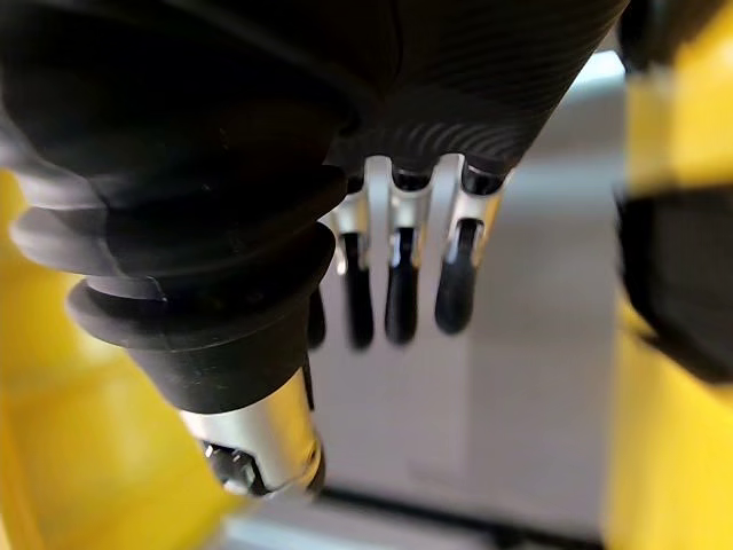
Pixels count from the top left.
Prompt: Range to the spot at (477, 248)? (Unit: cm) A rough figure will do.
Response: 14cm

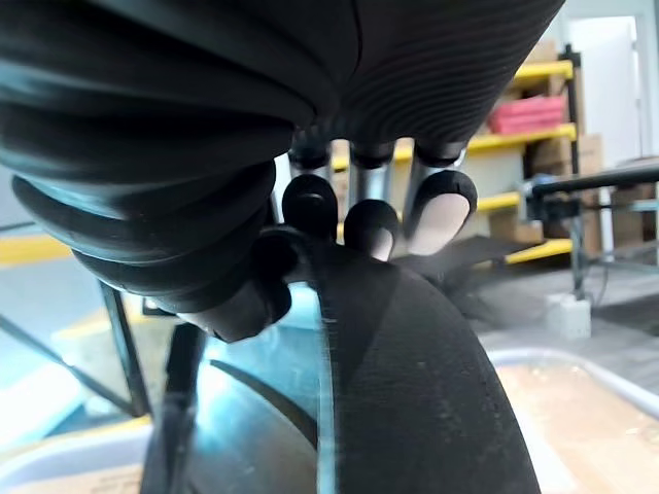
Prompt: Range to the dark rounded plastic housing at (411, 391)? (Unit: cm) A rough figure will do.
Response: 6cm

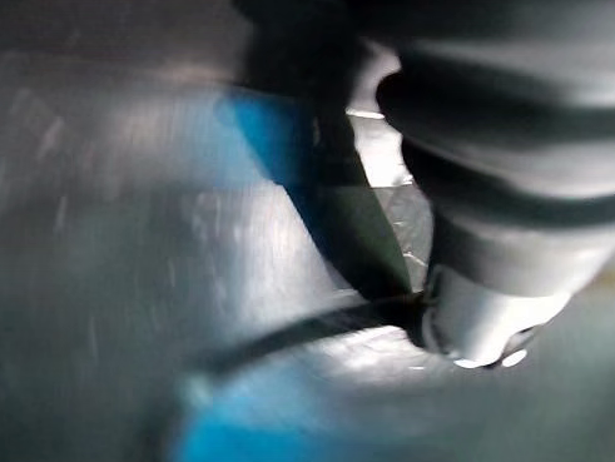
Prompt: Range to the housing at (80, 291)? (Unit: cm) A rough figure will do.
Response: 7cm

